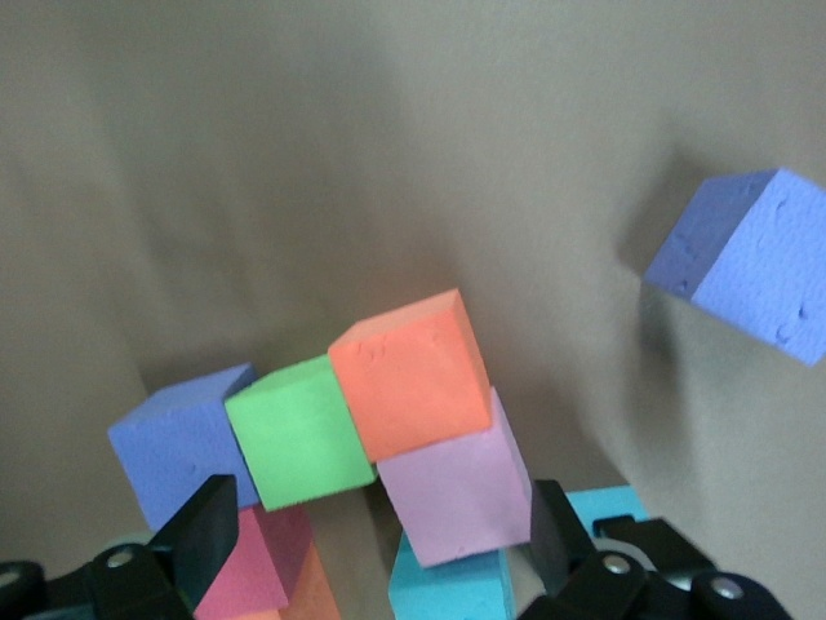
Input: If a laser pointer held at the orange block at <408, 364> put its dot on the light blue cube at <744, 252>, in which direction across the image was it shining, right or left?
Output: right
Input: To make the light blue cube at <744, 252>'s bounding box enclose the orange block at <408, 364> as well, do you extend it on the right or left side?
Output: left
